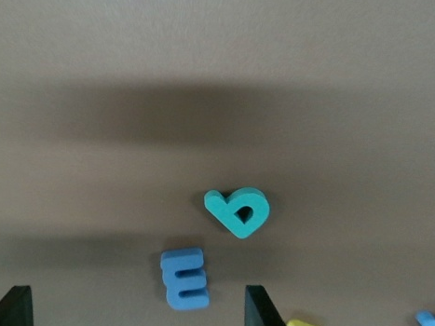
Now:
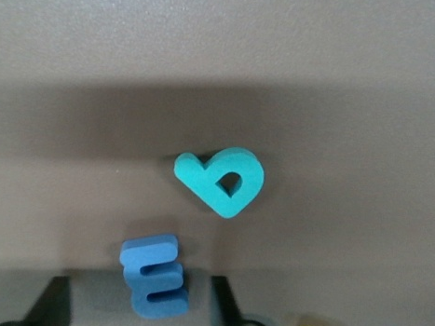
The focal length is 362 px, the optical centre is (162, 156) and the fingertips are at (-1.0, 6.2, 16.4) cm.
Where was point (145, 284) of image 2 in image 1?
[178, 284]
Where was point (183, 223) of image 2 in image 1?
[208, 239]
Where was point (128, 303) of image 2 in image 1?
[164, 296]
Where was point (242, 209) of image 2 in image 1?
[252, 232]
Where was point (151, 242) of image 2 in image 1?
[183, 254]
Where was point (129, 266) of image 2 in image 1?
[167, 271]
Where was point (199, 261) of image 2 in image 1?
[219, 267]
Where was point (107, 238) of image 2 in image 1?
[150, 249]
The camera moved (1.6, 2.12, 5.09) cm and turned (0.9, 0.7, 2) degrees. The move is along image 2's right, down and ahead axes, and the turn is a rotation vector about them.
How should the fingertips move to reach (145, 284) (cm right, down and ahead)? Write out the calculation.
In image 1: (178, 284)
Lens distortion: small
Without the rotation = (178, 284) rotated by (-0.9, -0.7, -2) degrees = (178, 290)
Parallax in x = 178 - 145 = 33 px
Pixels from centre = 178 - 162 = 16 px
Depth = (focal length · move right - pixels from centre · move ahead) / parallax = (362 · 1.6 - 16 · 5.09) / 33 = (579.2 - 81.44) / 33 = 497.76 / 33 = 15.1 cm
Right of the camera = (x - centre x) · depth / focal length = (145 - 162) · 15.1 / 362 = -0.7 cm
Down from the camera = (y - centre y) · depth / focal length = (284 - 156) · 15.1 / 362 = 5.3 cm
Offset = (right, down, depth) - fingertips = (-0.7, 5.3, 15.1) - (-1.0, 6.2, 16.4) = (0.3, -0.9, -1.3) cm
Would closing now pinch that exact spot? yes
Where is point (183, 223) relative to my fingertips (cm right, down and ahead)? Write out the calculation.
In image 1: (208, 239)
Lens distortion: small
Without the rotation = (208, 239) rotated by (-0.9, -0.7, -2) degrees = (207, 243)
Parallax in x = 207 - 183 = 24 px
Pixels from centre = 207 - 162 = 45 px
Depth = (focal length · move right - pixels from centre · move ahead) / parallax = (362 · 1.6 - 45 · 5.09) / 24 = (579.2 - 229.05) / 24 = 350.15 / 24 = 14.6 cm
Right of the camera = (x - centre x) · depth / focal length = (183 - 162) · 14.6 / 362 = 0.8 cm
Down from the camera = (y - centre y) · depth / focal length = (223 - 156) · 14.6 / 362 = 2.7 cm
Offset = (right, down, depth) - fingertips = (0.8, 2.7, 14.6) - (-1.0, 6.2, 16.4) = (1.8, -3.5, -1.8) cm
Would closing now pinch that exact spot? no
